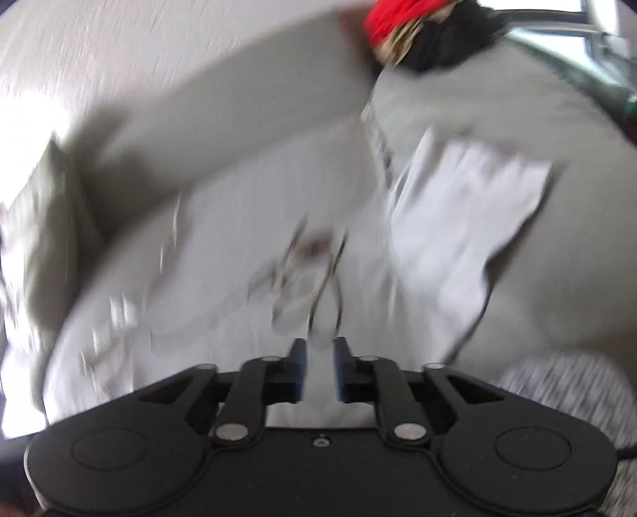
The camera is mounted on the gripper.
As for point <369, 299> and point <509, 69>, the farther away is point <509, 69>.
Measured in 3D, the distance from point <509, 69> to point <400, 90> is 19.5 centimetres.
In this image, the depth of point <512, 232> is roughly 20.1 centimetres.
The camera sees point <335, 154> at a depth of 47.4 centimetres.
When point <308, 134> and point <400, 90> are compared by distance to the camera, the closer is point <400, 90>.
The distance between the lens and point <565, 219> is 17.3 centimetres.
